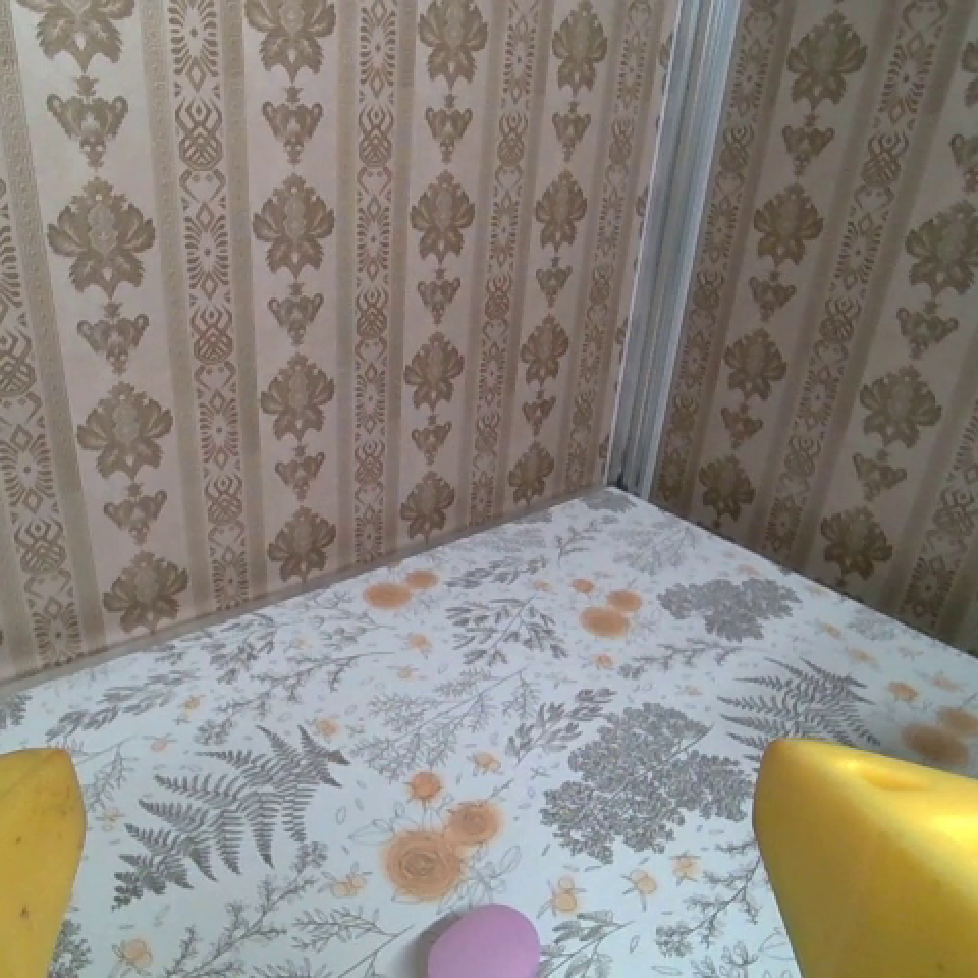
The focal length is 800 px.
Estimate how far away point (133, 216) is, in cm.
52.3
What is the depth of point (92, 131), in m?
0.489
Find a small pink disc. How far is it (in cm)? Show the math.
Location: (481, 942)
Edge pixels: (437, 941), (536, 941)
Apparent size = 536 - 437 = 99 px
Actual size: about 4.7 cm
Depth = focal length * actual size / apparent size = 800 * 4.7 / 99 = 38.0 cm
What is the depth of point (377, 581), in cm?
69.7
